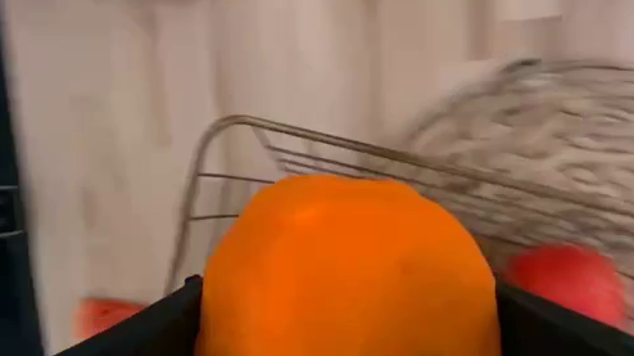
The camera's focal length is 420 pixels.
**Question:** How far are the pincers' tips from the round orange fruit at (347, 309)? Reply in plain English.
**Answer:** The Euclidean distance from the gripper fingertips to the round orange fruit at (347, 309) is 3.4 cm.

